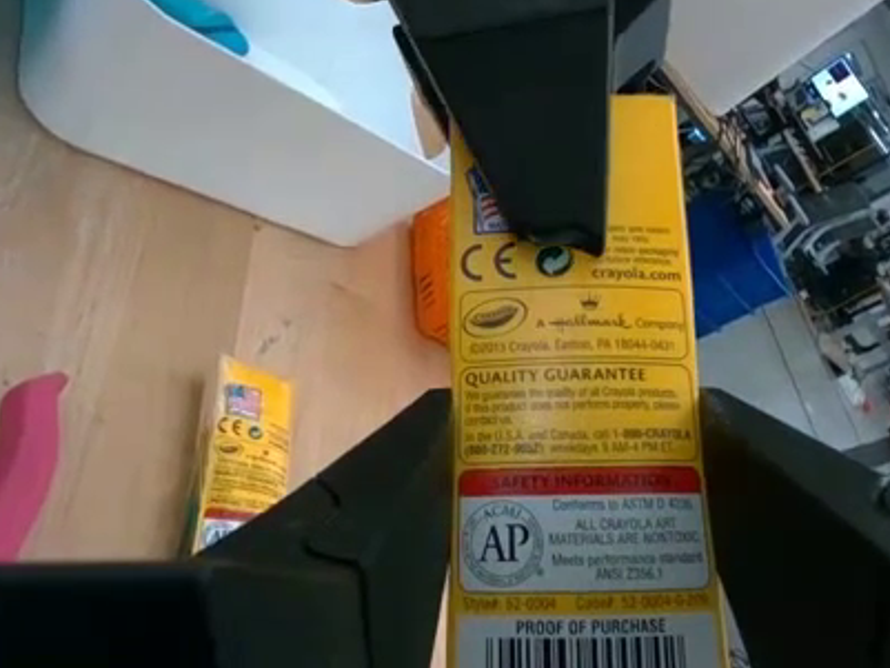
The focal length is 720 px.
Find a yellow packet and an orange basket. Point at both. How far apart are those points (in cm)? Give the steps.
Yellow packet: pixel (584, 600), depth: about 9.2 cm
Orange basket: pixel (422, 267), depth: about 42.3 cm
Difference in the image plane: about 8.0 cm
Depth difference = 42.3 - 9.2 = 33.1 cm
Distance = sqrt(difference in the image plane^2 + depth difference^2) = sqrt(8.0^2 + 33.1^2) = 34.1 cm
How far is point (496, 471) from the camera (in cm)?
9.9
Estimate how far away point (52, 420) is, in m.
0.210
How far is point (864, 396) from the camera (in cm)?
482.9
